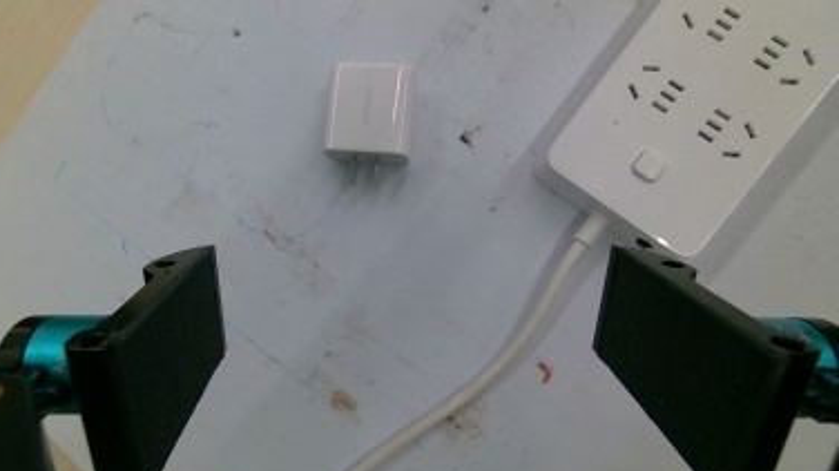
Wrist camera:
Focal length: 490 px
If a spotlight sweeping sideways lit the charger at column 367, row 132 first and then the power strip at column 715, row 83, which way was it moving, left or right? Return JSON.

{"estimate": "right"}

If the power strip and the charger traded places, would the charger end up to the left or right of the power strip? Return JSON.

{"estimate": "right"}

